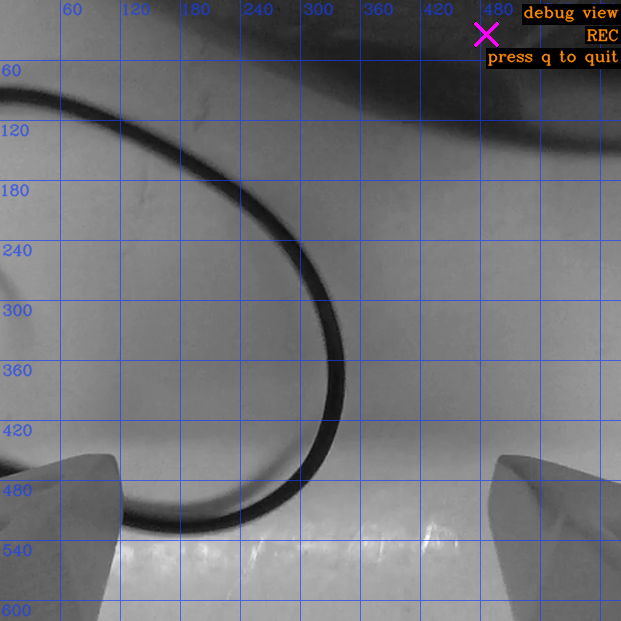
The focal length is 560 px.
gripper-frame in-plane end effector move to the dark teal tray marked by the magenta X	Right 1 in / up 3 in.
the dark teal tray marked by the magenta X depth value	4 in.
